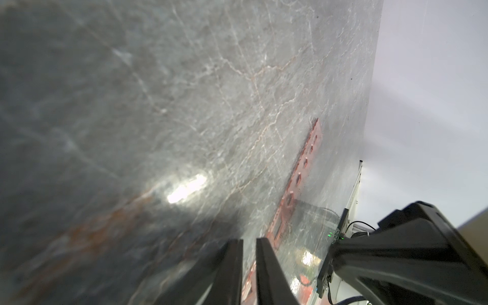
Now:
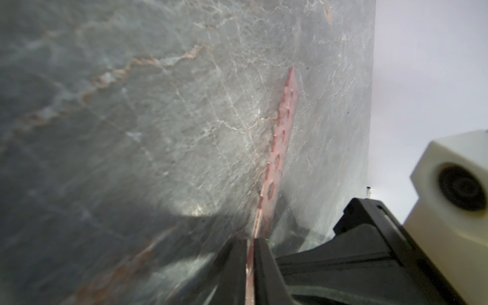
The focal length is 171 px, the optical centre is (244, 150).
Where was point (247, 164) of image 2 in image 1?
[252, 116]
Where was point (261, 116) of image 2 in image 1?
[268, 63]
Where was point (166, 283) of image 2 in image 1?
[169, 231]
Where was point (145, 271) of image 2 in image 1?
[146, 217]
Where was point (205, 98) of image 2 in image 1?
[207, 27]
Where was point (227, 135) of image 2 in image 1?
[231, 78]
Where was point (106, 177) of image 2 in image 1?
[92, 103]
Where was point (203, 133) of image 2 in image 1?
[204, 70]
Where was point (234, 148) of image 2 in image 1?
[239, 95]
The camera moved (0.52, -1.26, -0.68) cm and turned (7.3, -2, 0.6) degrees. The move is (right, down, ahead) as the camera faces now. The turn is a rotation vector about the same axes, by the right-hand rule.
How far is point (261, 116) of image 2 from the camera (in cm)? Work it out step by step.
In image 1: (268, 63)
Lens distortion: small, but non-square pixels can throw off triangulation
Depth by eye ≈ 10.4 cm
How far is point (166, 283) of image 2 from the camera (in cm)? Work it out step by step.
In image 1: (169, 231)
Lens distortion: small, but non-square pixels can throw off triangulation
Depth by eye ≈ 6.8 cm
